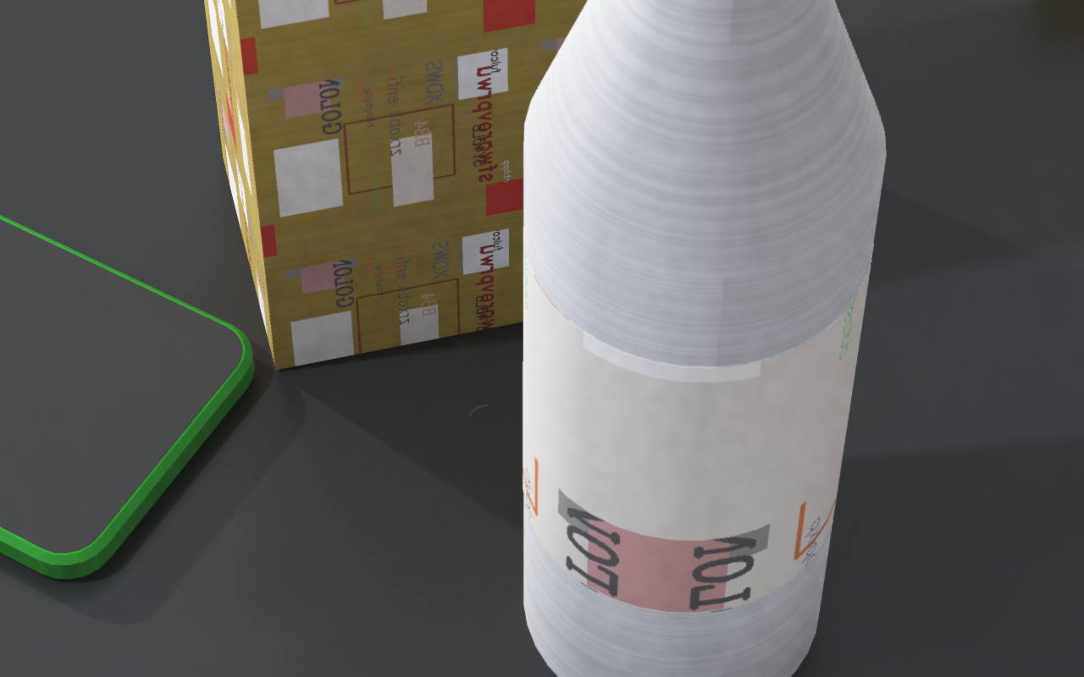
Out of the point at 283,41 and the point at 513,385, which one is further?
the point at 513,385

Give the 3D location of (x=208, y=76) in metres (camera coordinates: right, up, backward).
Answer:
(-0.078, 0.061, -0.682)

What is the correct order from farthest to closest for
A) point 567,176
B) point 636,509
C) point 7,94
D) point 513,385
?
point 7,94 → point 513,385 → point 636,509 → point 567,176

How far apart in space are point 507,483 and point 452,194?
0.06 meters

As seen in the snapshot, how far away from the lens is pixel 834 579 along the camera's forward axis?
0.60 meters

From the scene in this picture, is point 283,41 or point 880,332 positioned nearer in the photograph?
point 283,41

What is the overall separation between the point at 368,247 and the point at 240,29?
0.239 ft

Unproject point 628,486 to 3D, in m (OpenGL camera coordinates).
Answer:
(0.015, -0.026, -0.515)

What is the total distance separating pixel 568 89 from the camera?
46.7cm

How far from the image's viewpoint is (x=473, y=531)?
0.60 meters

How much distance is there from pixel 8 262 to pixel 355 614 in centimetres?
11.6

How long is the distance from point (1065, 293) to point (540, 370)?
0.17 meters

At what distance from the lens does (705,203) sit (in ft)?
1.51

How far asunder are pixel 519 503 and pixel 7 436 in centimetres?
10.7

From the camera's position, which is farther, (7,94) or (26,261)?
(7,94)

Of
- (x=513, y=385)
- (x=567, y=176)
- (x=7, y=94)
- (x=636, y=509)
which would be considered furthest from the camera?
(x=7, y=94)

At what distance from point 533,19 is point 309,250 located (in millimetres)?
73

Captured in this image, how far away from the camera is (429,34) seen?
0.56 meters

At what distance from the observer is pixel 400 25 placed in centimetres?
55.5

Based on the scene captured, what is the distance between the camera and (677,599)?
0.54m

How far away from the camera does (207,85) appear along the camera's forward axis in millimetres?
680

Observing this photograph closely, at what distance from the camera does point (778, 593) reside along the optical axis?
54.9 cm

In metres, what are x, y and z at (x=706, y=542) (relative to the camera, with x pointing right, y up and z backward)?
(0.030, -0.036, -0.525)
